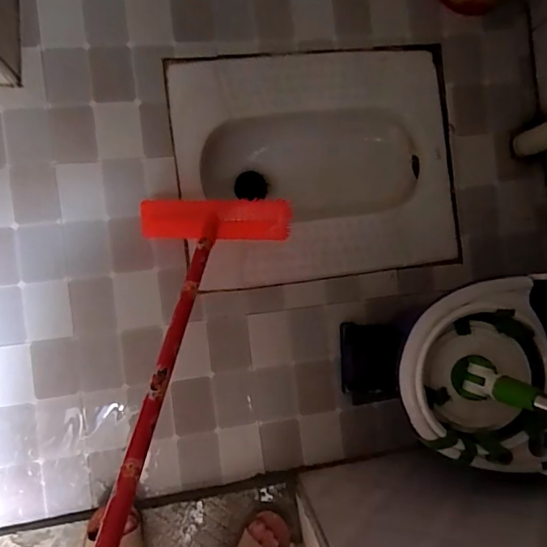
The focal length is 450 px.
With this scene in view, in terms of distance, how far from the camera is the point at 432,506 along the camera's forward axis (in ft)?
2.060

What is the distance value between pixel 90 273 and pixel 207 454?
38.1 cm

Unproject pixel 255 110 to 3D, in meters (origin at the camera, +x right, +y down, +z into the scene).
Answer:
(-0.033, -0.299, 0.829)

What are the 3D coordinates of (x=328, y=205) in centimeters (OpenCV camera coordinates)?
(11.8, -14.6, 97.6)

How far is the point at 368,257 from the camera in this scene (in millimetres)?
860

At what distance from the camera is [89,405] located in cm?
77.6

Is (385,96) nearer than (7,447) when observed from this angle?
No

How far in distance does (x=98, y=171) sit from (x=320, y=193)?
0.444 m

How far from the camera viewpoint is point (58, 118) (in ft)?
2.534

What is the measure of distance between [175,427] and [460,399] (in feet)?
1.557

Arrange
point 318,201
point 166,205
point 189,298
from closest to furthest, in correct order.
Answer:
point 189,298
point 166,205
point 318,201

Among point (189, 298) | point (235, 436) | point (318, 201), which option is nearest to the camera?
point (189, 298)

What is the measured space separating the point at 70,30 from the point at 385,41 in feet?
1.860

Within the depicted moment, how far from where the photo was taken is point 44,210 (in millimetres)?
772

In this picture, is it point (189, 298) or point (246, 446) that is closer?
point (189, 298)

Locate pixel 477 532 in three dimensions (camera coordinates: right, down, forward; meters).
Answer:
(0.258, 0.328, 0.573)

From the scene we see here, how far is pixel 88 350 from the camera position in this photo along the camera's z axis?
77.4 centimetres

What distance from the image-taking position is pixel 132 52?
2.565ft

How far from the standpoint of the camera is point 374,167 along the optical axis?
928mm

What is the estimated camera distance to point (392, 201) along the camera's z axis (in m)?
0.950

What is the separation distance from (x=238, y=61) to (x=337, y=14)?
0.205m

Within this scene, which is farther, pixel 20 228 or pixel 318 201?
pixel 318 201

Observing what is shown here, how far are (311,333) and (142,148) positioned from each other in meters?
0.451
